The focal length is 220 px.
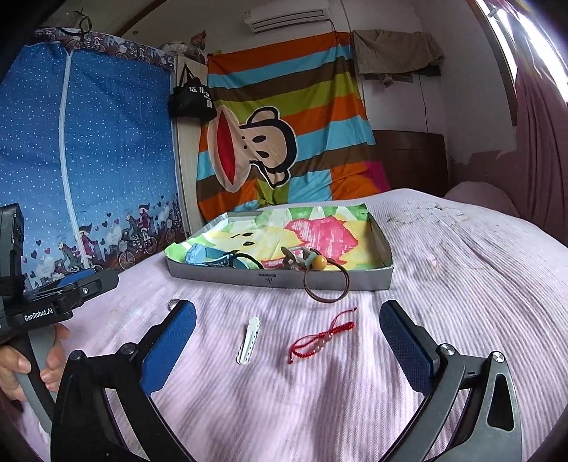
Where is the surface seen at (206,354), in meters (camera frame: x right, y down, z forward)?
(-0.081, 0.116, 0.189)

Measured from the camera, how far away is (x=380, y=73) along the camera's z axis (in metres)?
1.195

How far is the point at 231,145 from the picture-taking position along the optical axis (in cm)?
141.1

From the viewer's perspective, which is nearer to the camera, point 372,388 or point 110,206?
point 372,388

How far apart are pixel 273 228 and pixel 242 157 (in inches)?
43.63

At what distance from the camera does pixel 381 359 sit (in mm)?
153

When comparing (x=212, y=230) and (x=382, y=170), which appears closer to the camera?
(x=212, y=230)

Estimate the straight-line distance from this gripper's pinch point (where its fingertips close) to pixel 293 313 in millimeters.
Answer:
112

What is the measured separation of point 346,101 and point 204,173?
116.7 centimetres

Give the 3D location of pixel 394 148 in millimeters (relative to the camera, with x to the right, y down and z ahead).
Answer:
(831, -695, 1410)

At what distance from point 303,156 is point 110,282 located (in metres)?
1.477

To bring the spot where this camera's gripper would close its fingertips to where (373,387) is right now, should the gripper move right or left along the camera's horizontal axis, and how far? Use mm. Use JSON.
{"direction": "right", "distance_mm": 67}

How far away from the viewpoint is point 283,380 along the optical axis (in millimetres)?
160

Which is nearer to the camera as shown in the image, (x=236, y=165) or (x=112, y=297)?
(x=112, y=297)

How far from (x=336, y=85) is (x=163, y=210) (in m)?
1.489

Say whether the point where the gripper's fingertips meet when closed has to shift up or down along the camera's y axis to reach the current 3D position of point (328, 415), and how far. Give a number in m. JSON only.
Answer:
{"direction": "down", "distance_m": 0.095}

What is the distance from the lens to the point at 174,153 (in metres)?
1.167

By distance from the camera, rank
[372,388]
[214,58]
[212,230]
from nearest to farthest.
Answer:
[372,388] < [212,230] < [214,58]

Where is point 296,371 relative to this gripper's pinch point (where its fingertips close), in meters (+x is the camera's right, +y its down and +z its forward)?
(0.009, 0.078, 0.036)

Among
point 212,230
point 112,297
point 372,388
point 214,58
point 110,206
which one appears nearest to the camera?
point 372,388

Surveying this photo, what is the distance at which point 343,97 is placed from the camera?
1333 mm

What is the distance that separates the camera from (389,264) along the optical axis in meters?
0.270

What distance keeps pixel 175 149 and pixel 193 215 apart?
1.583 feet

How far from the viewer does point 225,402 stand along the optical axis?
138 mm

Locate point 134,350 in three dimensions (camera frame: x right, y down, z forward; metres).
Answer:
(-0.057, 0.042, 0.060)

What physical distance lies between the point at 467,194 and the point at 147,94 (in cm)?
178.1

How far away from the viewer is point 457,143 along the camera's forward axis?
1.125 meters
